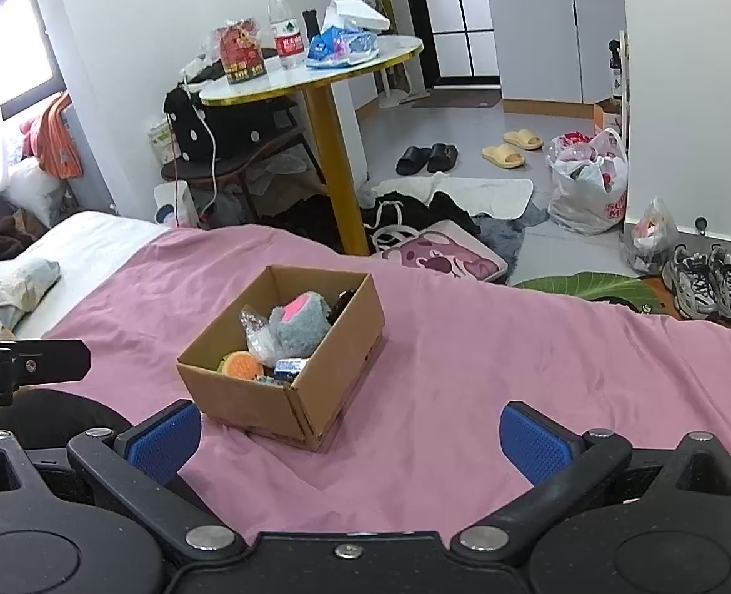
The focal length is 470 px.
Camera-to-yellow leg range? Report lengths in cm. 118.1 cm
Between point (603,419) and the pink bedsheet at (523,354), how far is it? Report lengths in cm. 12.4 cm
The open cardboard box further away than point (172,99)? no
